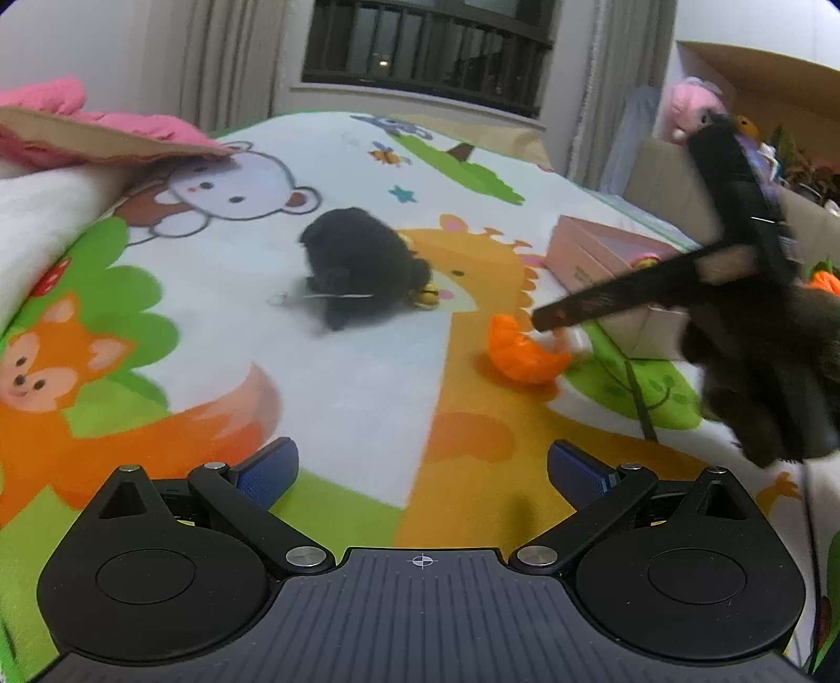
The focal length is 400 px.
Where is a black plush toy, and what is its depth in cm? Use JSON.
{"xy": [366, 269], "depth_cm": 25.9}
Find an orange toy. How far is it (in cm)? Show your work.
Pixel: (517, 356)
Edges: (508, 377), (532, 339)
Size in the image = √((532 - 508)² + (377 - 339)²) = 45 px
Physical size ≈ 2.8 cm
Distance = focal length · physical size / size in the image = 400 · 2.8 / 45 = 24.9 cm
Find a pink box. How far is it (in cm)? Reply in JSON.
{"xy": [587, 252], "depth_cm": 37.1}
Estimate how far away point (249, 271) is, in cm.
30.5
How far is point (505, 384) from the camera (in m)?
0.24
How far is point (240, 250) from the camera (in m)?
0.33
